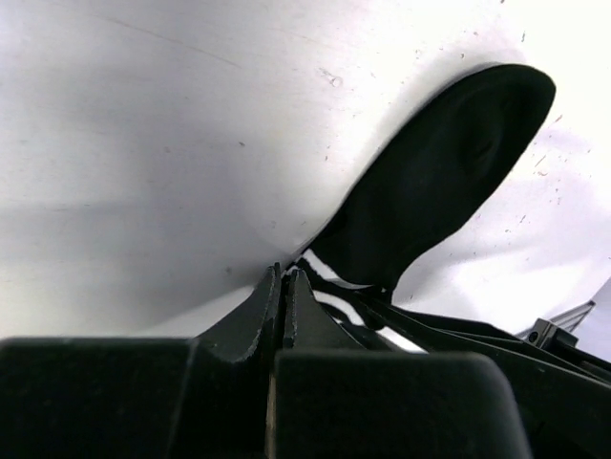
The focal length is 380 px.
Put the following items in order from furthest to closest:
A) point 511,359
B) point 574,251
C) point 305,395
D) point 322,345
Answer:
point 574,251, point 511,359, point 322,345, point 305,395

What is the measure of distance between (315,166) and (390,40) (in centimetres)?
4.8

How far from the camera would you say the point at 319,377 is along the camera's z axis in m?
0.032

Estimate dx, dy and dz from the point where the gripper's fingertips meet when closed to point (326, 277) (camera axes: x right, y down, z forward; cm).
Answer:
(1.6, 0.4, 2.5)

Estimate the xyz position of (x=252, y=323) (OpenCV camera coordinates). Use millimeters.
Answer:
(-12, 22, 89)

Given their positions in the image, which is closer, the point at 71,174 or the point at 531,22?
the point at 71,174

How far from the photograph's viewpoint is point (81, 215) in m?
0.102

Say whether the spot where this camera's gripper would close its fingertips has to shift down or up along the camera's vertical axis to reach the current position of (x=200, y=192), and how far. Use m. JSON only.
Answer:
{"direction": "up", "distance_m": 0.030}

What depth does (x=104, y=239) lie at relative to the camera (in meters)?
0.110

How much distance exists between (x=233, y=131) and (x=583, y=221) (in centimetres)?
36.5

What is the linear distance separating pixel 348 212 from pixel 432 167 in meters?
0.045

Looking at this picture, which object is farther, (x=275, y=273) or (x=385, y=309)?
(x=385, y=309)

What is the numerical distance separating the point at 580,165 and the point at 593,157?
0.045 ft

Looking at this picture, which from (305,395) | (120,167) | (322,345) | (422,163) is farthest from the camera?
(422,163)

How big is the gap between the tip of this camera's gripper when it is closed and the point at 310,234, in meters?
0.020

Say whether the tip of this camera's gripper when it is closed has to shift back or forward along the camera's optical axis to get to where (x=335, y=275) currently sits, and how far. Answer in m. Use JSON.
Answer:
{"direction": "forward", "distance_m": 0.028}

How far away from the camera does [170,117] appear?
0.099 metres

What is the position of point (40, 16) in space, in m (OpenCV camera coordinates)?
(-0.053, -0.044, 0.075)

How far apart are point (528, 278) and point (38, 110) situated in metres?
0.395

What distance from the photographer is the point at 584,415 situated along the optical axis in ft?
0.363

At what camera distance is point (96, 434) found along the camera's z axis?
2.9 centimetres

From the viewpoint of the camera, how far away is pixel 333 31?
109mm

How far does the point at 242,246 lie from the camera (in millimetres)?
140

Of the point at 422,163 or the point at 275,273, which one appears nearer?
the point at 275,273

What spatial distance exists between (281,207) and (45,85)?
79 mm

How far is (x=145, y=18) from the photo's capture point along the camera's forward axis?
0.276ft

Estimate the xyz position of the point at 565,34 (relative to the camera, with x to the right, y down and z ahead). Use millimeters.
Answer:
(119, -90, 168)
